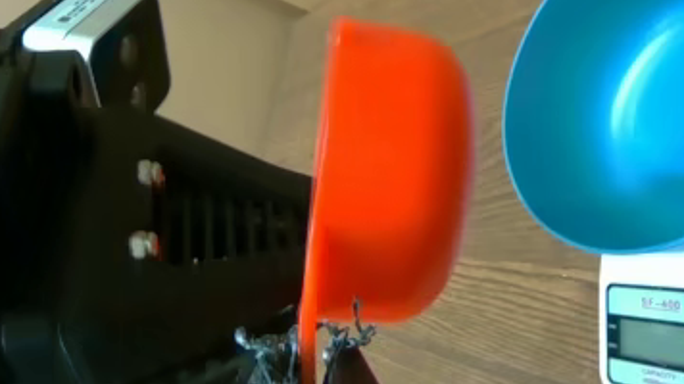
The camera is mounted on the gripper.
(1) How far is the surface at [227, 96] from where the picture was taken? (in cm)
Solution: Relative to the camera, the surface at [227, 96] sits at a depth of 96.1 cm.
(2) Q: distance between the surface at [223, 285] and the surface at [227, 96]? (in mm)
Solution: The surface at [223, 285] and the surface at [227, 96] are 868 mm apart.
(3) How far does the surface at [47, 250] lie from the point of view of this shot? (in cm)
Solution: The surface at [47, 250] lies at roughly 11.8 cm from the camera.
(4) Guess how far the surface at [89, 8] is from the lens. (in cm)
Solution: In camera coordinates, the surface at [89, 8] has a depth of 16.8 cm.
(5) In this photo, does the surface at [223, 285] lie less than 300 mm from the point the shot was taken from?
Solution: yes
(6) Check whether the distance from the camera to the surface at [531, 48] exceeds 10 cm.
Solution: yes
